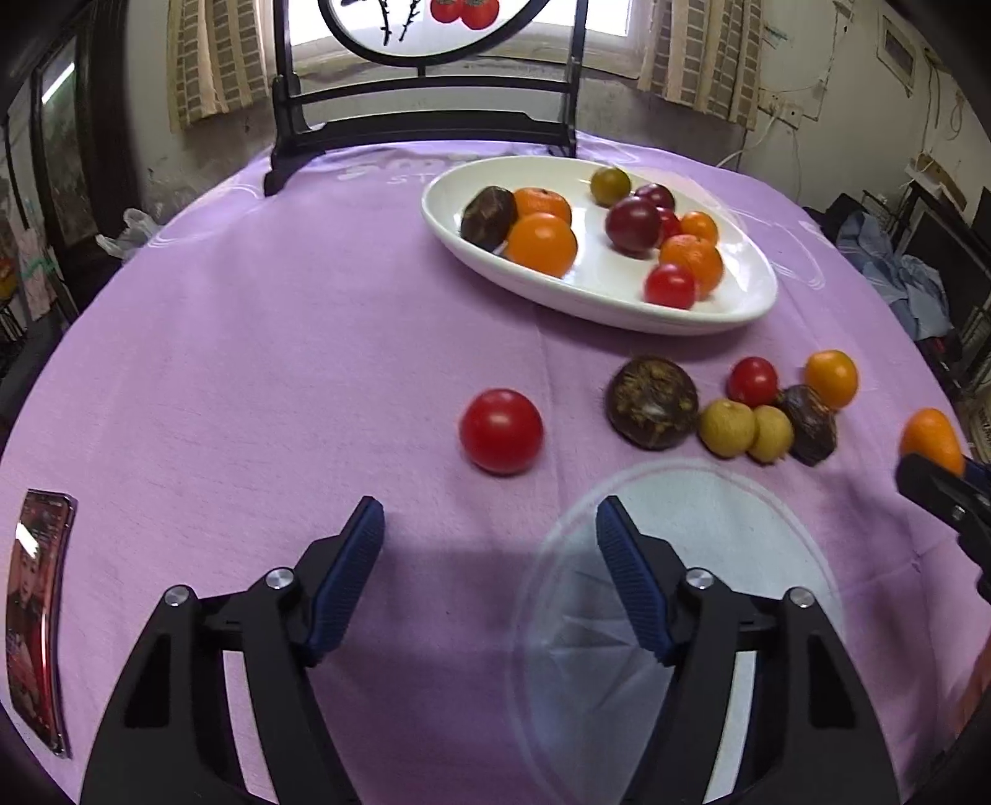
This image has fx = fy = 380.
- Does the lone red tomato near x=501, y=430 measure less than 1 centimetre from side to side? Write 1 for yes and 0 for no.
- 0
- Looking at this photo, is the lone red tomato near x=501, y=430 or the purple tablecloth near x=279, y=371 farther from where the picture was taken? Tell me briefly.
- That's the purple tablecloth.
- How far do you reckon the lone red tomato near x=501, y=430 is from the purple tablecloth near x=279, y=371? Measure in cm. Tell me briefly.
- It comes to 11.8 centimetres.
